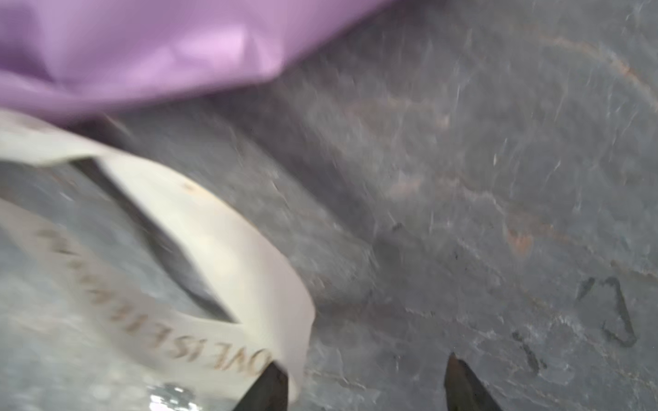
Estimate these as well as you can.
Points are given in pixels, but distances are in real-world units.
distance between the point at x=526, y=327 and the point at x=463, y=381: 12.6 cm.
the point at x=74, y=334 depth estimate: 15.3 cm.
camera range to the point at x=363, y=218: 16.9 cm.
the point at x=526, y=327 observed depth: 17.0 cm.
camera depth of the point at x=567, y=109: 18.9 cm.
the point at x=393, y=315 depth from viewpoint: 16.4 cm.
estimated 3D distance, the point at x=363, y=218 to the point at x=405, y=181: 3.2 cm.
